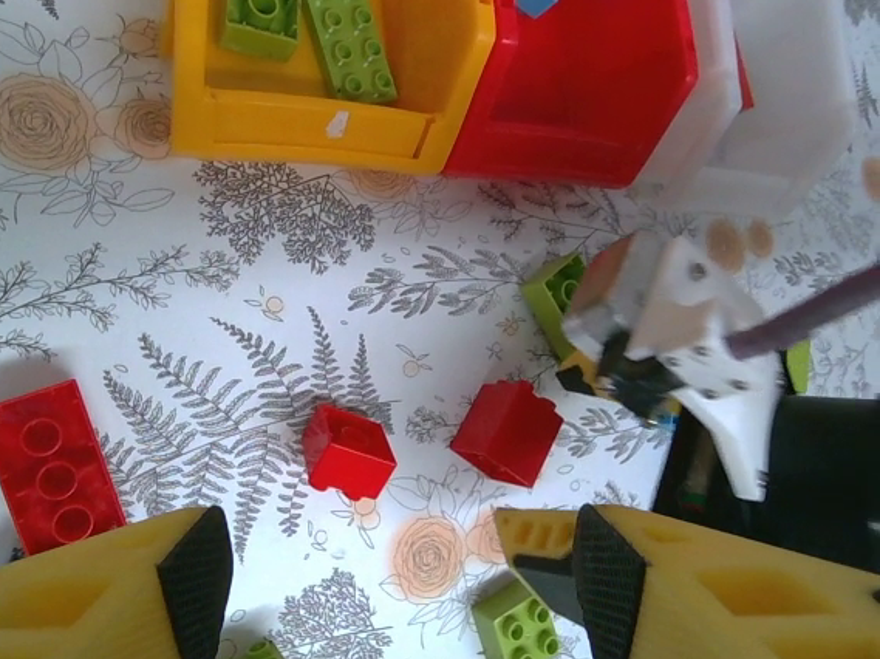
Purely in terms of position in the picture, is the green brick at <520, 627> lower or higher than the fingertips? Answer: lower
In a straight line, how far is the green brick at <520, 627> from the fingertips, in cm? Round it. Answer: 23 cm
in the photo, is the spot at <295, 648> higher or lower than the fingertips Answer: lower
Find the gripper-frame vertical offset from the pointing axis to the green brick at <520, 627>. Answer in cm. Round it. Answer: 18 cm down
